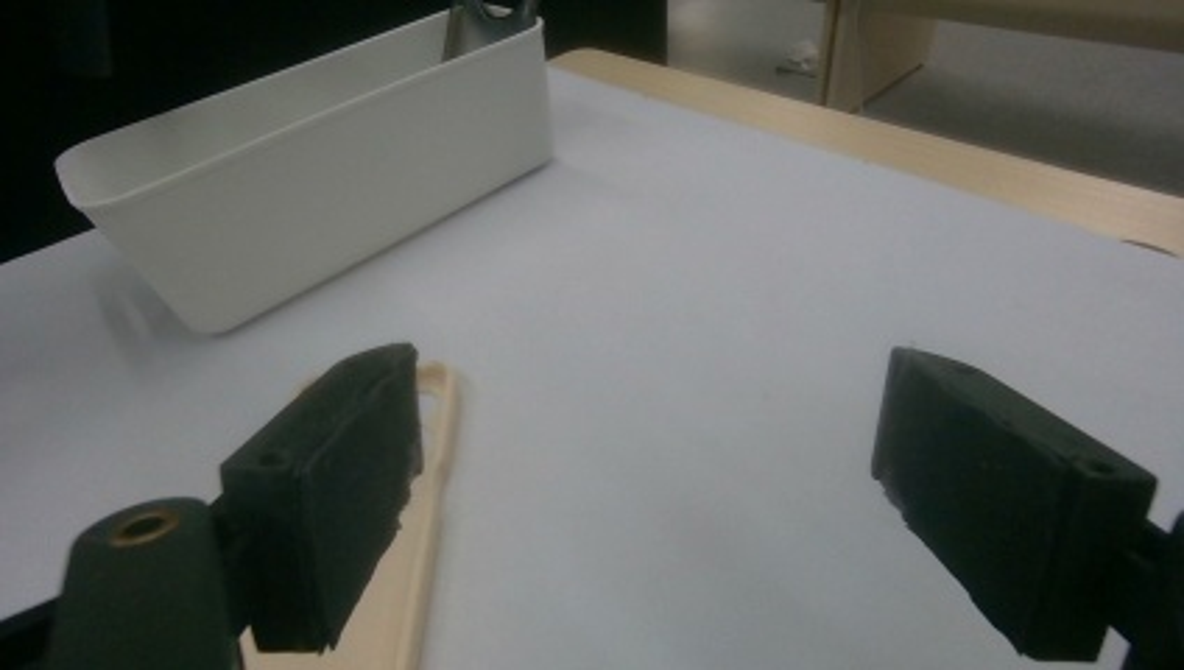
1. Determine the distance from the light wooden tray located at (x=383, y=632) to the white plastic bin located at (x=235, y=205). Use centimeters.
Around 23 cm.
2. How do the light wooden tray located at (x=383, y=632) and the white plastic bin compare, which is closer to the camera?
The light wooden tray.
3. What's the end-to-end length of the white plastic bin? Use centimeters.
Around 25 cm.
